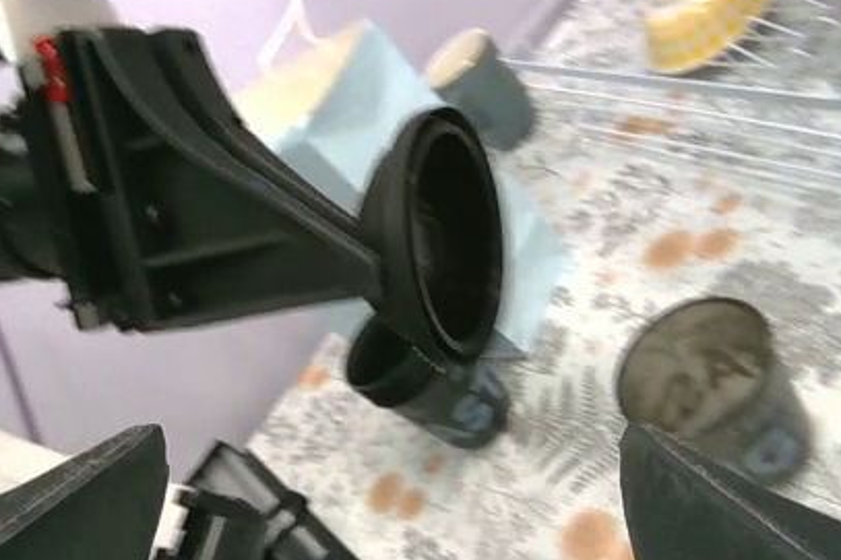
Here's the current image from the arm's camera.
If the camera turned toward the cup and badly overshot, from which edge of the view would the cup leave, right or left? left
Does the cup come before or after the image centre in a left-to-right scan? after
